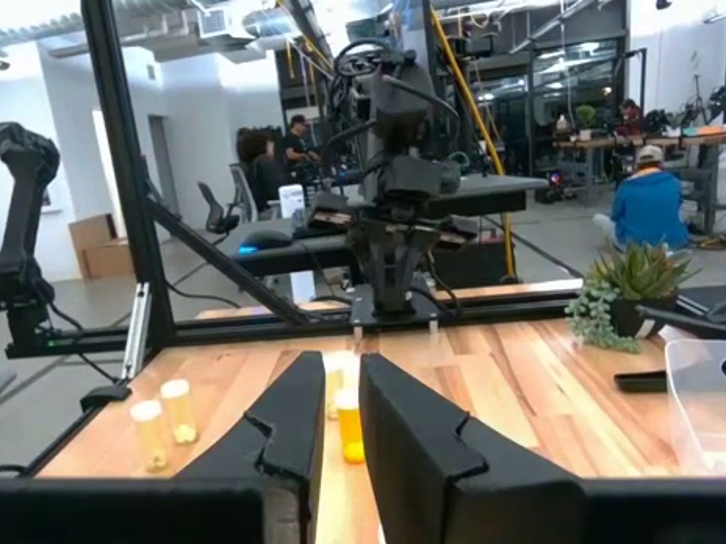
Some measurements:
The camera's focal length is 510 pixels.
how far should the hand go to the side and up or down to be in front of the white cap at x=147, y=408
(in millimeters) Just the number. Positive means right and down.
(-151, +218)
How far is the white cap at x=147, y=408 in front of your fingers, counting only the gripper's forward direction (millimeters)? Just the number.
304
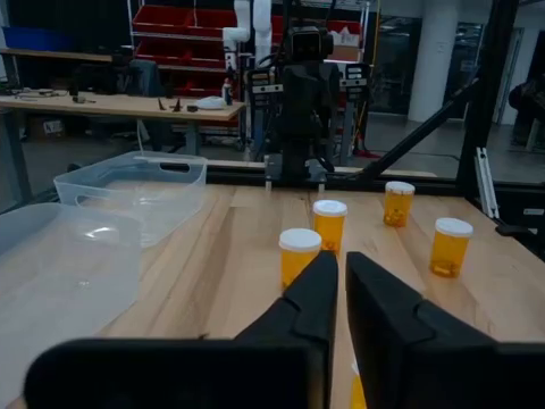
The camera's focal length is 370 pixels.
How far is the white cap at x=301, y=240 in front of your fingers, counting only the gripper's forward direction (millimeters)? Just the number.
259
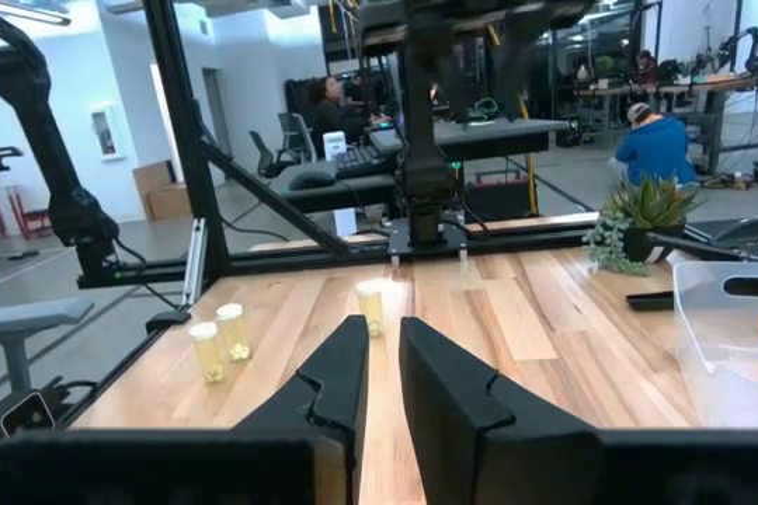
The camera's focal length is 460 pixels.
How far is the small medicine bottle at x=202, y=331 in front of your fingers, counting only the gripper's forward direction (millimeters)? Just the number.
313
